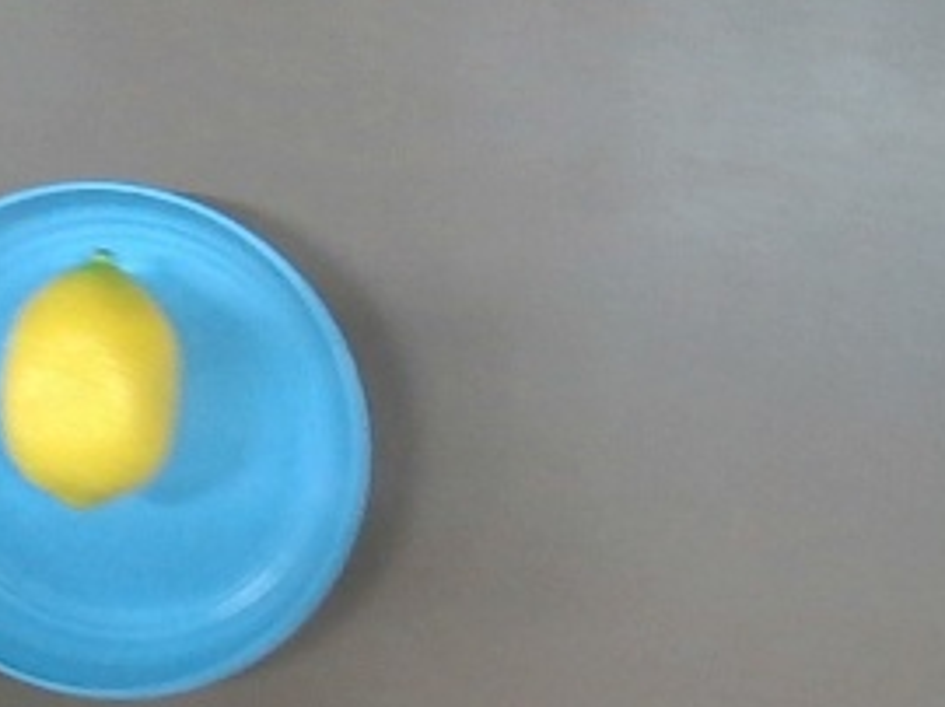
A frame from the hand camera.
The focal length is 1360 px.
Prompt: If you were aiming the camera, would you swing it right or left to put the lemon dead centre?
Response: left

Prompt: To lose sight of the lemon as quickly as possible by panning, which way should the camera go, left or right?
Response: right

